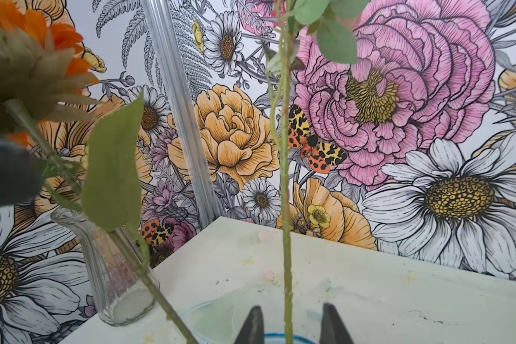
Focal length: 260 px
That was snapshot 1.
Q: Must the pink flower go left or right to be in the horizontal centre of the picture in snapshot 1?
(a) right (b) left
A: (b)
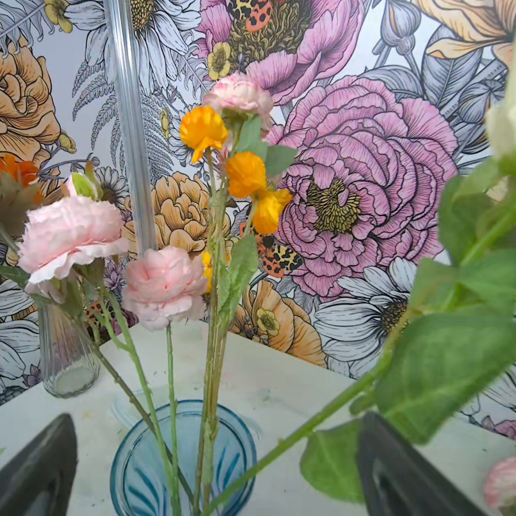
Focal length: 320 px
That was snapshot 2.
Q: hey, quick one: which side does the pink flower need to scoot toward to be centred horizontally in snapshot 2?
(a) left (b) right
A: (b)
